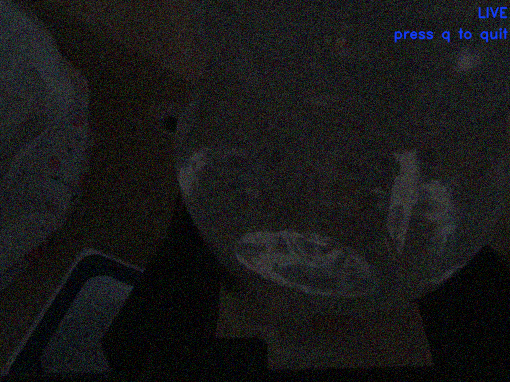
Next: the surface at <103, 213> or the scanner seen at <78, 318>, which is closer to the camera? That's the scanner seen at <78, 318>.
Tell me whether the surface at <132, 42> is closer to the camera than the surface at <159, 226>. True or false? False
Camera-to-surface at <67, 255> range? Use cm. Somewhere near 31.6 cm.
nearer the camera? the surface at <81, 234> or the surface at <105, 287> Closer: the surface at <105, 287>
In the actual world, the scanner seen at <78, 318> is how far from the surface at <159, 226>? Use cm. Roughly 13.5 cm in a straight line.
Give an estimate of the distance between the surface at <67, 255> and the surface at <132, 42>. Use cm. Estimated: 28.5 cm.
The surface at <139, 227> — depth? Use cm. 35.4 cm or so.
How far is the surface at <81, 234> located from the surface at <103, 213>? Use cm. ~2.9 cm
